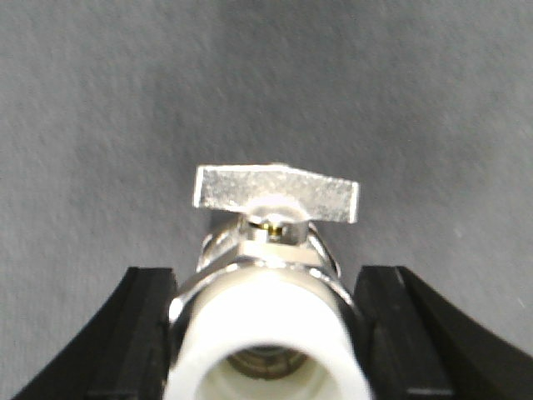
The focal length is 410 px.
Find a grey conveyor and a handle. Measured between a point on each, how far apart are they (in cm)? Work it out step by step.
Grey conveyor: pixel (126, 100), depth ≈ 17.7 cm
Handle: pixel (276, 194), depth ≈ 12.5 cm
Difference in the image plane ≈ 7.4 cm
Depth difference = 17.7 - 12.5 = 5.2 cm
Distance = √(difference in the image plane² + depth difference²) = √(7.4² + 5.2²) = 9.0 cm
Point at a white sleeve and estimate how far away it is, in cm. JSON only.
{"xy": [266, 329], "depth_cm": 8.7}
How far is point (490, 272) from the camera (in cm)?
18.6
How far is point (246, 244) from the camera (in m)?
0.106
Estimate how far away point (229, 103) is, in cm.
17.7
